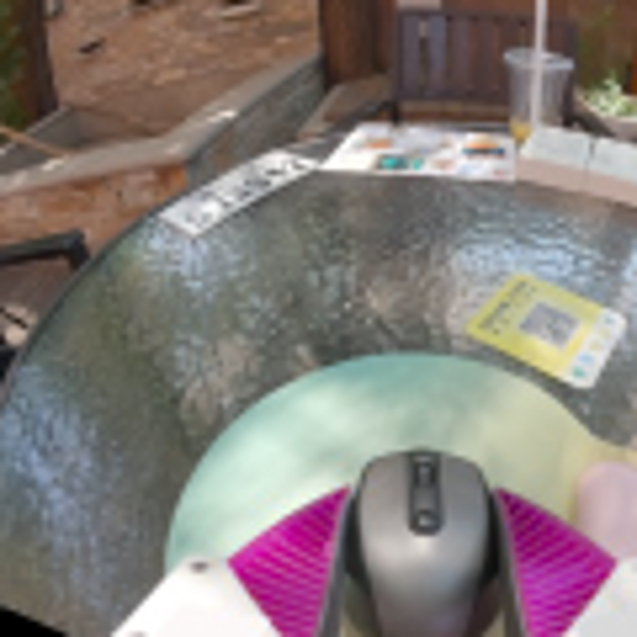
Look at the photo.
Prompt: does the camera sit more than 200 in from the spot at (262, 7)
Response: No.

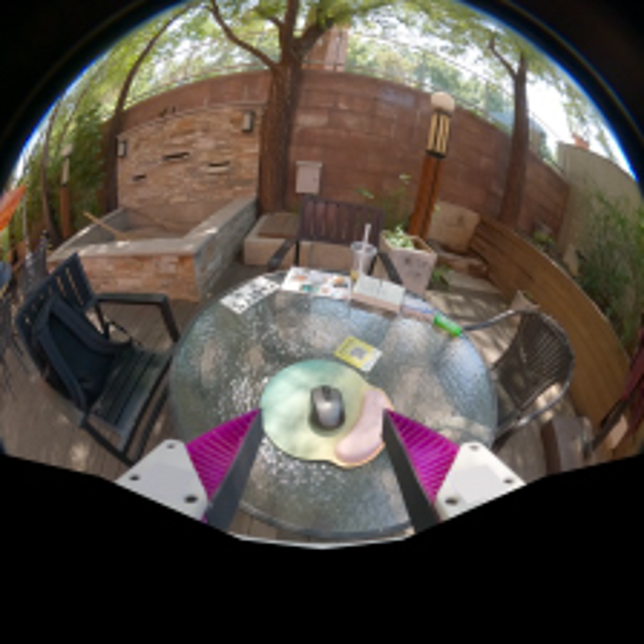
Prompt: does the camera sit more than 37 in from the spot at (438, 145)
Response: Yes.

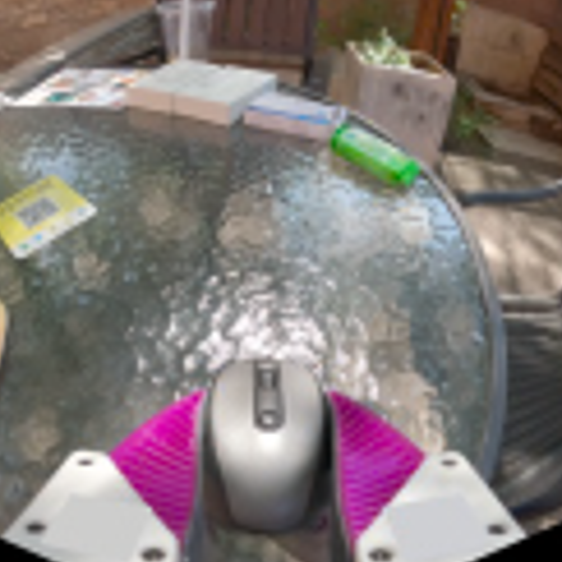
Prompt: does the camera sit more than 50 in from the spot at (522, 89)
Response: Yes.

